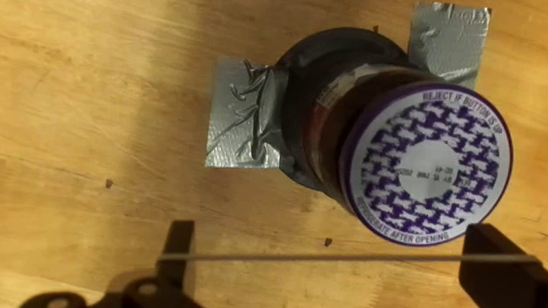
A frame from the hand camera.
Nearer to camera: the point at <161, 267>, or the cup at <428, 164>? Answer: The point at <161, 267> is closest.
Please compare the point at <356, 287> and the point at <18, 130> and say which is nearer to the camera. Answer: The point at <18, 130> is in front.
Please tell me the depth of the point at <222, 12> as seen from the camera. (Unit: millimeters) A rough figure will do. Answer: About 301 millimetres.
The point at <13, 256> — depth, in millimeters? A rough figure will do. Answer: Depth: 319 millimetres.
